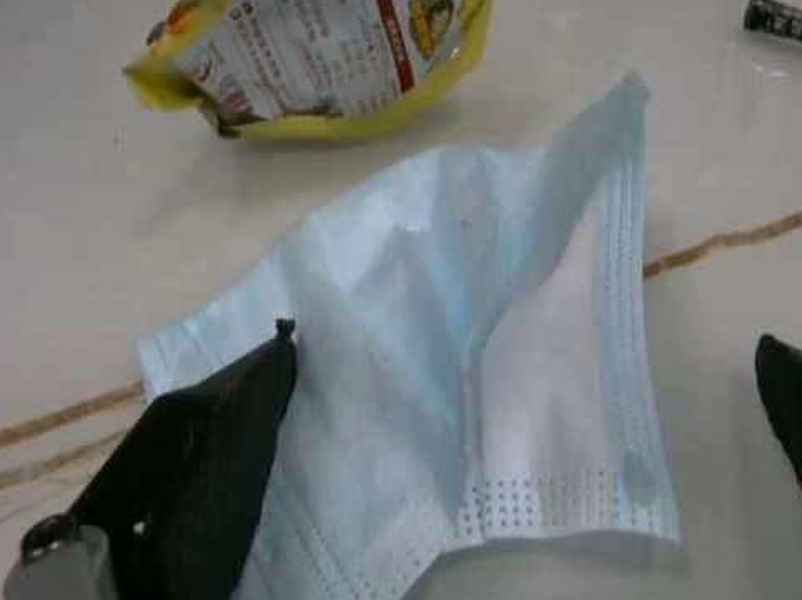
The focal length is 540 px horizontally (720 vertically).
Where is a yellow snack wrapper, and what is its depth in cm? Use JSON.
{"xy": [336, 49], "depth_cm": 16.8}
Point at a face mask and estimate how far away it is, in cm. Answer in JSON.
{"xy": [470, 409], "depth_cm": 11.9}
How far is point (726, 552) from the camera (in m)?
0.11
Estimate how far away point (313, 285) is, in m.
0.13
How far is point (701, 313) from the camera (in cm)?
14.4
